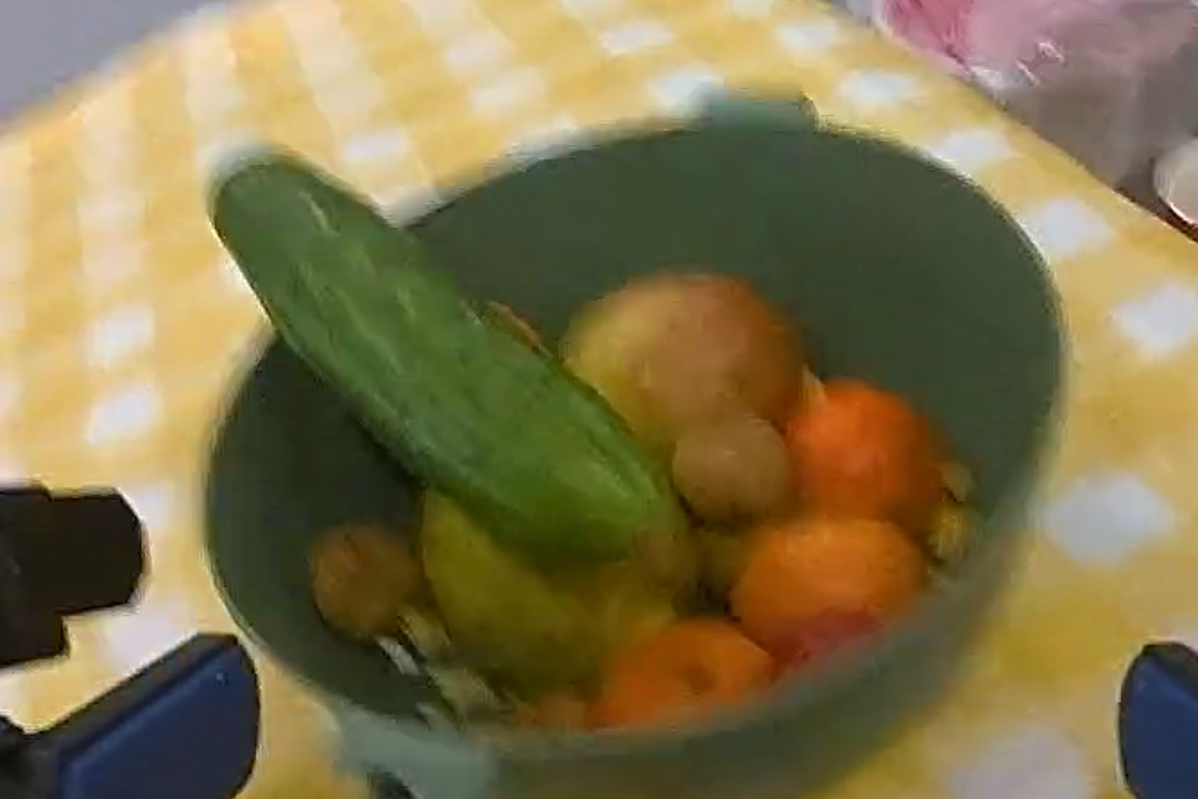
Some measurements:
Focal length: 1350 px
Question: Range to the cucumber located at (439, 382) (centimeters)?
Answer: 28.5

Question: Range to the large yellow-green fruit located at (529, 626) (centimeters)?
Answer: 29.0

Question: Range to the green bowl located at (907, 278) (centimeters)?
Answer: 33.9

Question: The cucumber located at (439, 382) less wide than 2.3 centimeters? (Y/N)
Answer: N

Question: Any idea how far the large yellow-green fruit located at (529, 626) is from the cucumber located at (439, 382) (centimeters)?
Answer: 5.7

